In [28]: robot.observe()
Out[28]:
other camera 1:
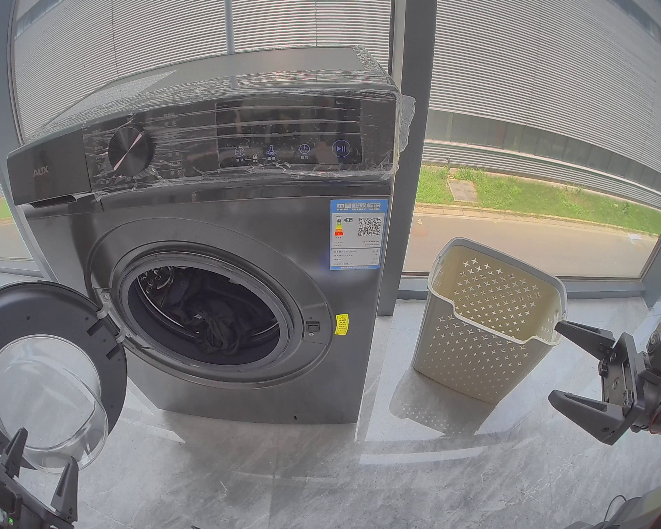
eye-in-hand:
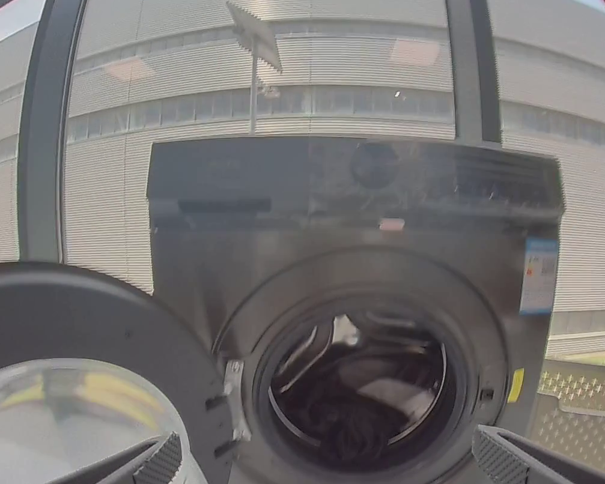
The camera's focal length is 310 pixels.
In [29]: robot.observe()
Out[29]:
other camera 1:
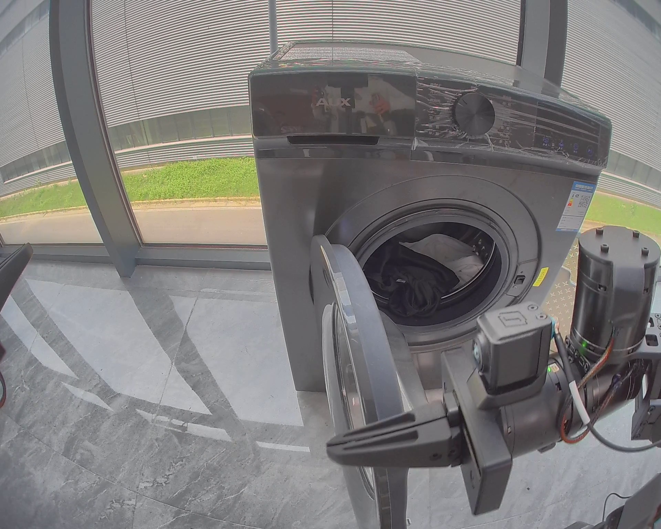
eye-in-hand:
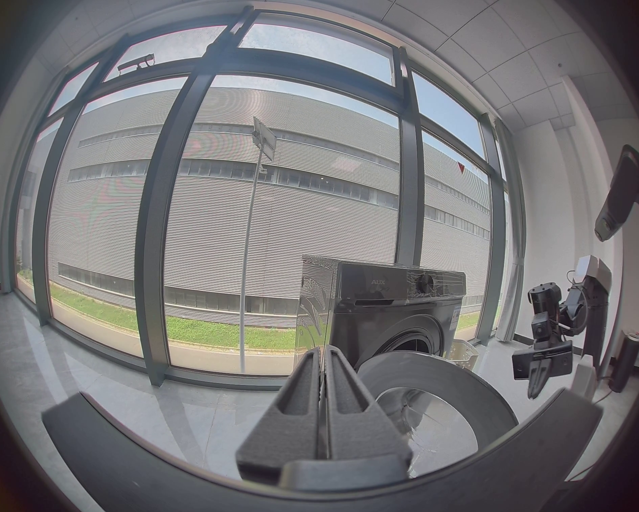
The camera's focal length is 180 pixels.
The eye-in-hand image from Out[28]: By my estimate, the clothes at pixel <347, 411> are 0.496 m from the camera.
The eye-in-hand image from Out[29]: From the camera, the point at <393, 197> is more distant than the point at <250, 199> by 0.247 m.
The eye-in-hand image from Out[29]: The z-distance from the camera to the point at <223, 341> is 0.892 m.
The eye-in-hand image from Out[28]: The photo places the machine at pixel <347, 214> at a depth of 0.390 m.
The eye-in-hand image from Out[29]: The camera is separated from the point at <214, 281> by 0.870 m.
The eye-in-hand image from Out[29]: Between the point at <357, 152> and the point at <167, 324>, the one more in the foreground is the point at <167, 324>.
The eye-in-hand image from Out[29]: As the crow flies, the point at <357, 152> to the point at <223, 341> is 1.457 m.
